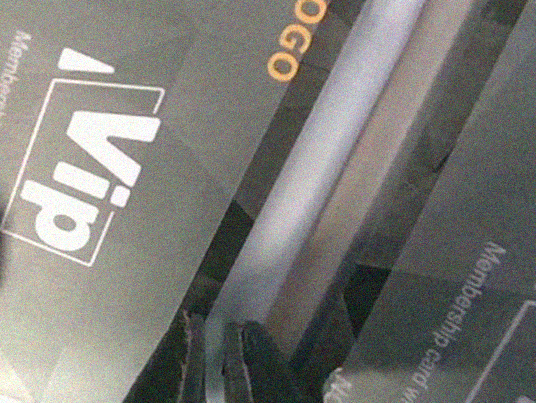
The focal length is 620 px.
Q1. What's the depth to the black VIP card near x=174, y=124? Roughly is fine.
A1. 8 cm

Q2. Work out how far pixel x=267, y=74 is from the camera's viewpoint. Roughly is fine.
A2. 8 cm

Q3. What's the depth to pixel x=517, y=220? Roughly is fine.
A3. 8 cm

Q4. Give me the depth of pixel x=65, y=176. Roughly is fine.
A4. 8 cm

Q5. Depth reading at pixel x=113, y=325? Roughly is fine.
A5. 9 cm

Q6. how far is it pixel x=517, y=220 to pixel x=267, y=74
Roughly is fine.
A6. 4 cm

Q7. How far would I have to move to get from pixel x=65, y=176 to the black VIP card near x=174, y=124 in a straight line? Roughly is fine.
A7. 2 cm

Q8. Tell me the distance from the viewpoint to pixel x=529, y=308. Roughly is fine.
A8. 8 cm

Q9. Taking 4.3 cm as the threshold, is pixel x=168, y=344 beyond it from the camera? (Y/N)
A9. Y

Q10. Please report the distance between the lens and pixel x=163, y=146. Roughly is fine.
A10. 8 cm

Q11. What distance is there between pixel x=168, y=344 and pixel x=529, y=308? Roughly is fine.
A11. 5 cm

